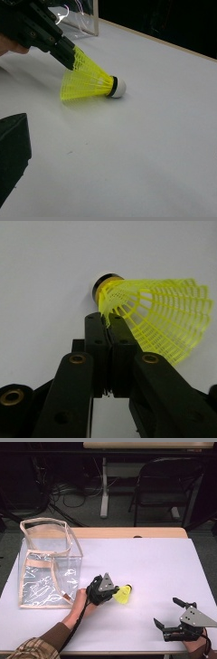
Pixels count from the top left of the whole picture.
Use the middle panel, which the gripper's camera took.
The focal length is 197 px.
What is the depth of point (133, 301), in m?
0.146
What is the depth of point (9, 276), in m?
0.192
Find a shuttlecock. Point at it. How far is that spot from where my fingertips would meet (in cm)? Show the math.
Where the fingertips would meet: at (107, 340), depth ~ 11.2 cm
Shuttlecock: at (160, 313), depth ~ 13.1 cm
Forward = object depth - fingertip depth = 13.1 - 11.2 = 1.9 cm
Right of the fingertips ~ 3.7 cm
Down from the fingertips ~ -1.7 cm
Straight-line distance = sqrt(forward**2 + right**2 + down**2) = sqrt(1.9**2 + 3.7**2 + (-1.7)**2) = 4.5 cm
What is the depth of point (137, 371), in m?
0.072
